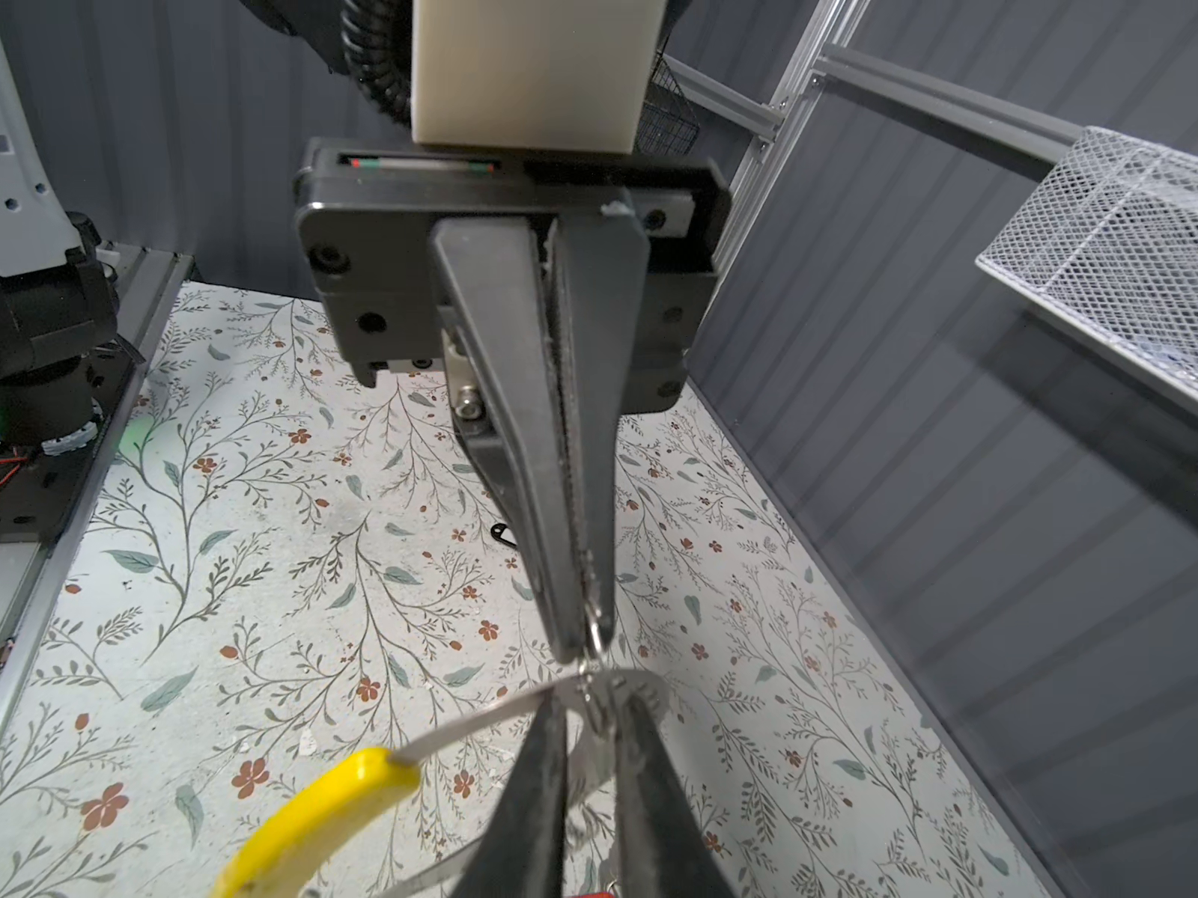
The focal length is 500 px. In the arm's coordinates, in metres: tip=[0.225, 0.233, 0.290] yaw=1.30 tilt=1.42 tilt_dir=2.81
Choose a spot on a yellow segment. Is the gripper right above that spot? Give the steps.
Yellow segment: pixel (294, 837)
Spot straight below the gripper: (589, 724)
Gap right in the picture ~ -0.046 m
Gap up in the picture ~ -0.007 m
Picture right, in the arm's axes = (cos(yaw), sin(yaw)) = (cos(1.30), sin(1.30)) = (0.267, 0.964)
Picture up, in the arm's axes = (-sin(yaw), cos(yaw)) = (-0.964, 0.267)
Move = gap right * picture right + gap up * picture up = -0.046 * (0.267, 0.964) + (-0.007) * (-0.964, 0.267) = (-0.006, -0.046) m
New position = tip + move = (0.225, 0.233) + (-0.006, -0.046) = (0.219, 0.187) m
Distance to move = sqrt((-0.006)**2 + (-0.046)**2) = 0.046 m
Lined up (within 0.02 m)? 0.046 >= 0.02, so no
